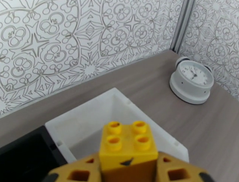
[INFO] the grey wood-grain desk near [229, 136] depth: 27.8 centimeters
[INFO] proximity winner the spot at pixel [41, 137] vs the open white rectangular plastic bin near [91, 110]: The spot at pixel [41, 137]
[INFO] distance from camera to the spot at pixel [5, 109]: 27.8 centimeters
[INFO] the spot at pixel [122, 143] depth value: 8.2 centimeters
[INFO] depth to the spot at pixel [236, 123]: 30.4 centimeters
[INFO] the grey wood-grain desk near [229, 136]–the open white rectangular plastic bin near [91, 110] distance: 31.0 centimeters
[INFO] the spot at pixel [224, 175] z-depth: 21.1 centimeters
